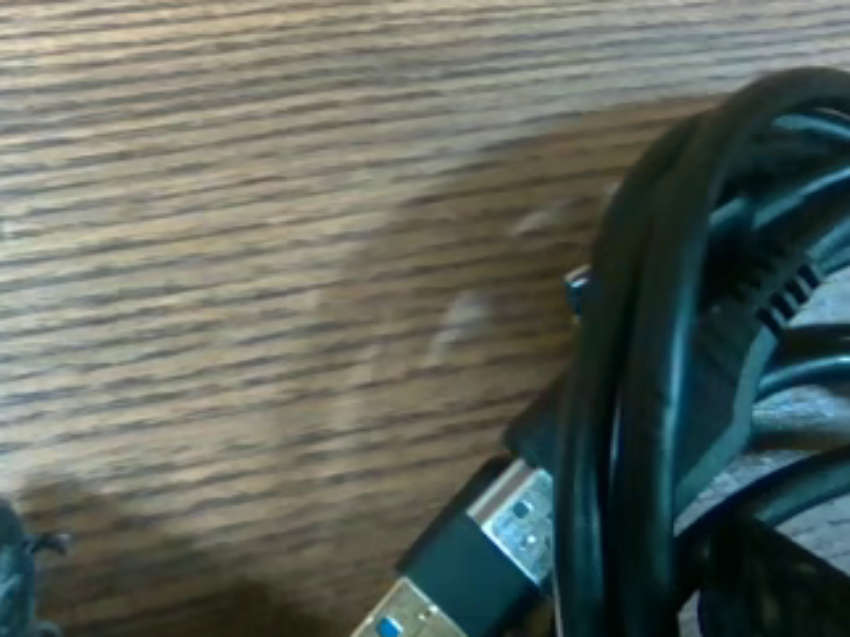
To reach the USB plug @ <448, 598>, the hand has to go right.
Looking through the camera, the USB plug @ <448, 598> is about 10.2 centimetres away.
